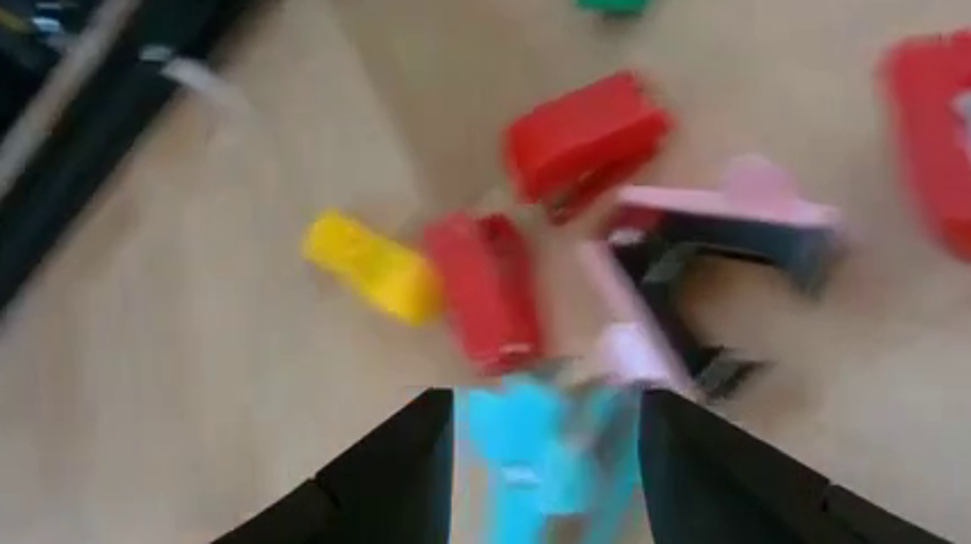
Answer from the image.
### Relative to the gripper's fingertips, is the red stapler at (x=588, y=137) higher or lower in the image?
higher

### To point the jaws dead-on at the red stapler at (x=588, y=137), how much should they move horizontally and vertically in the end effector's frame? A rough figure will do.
0.02 meters to the right, then 0.03 meters up

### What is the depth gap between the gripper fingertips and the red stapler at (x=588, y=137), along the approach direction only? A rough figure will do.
0.07 meters

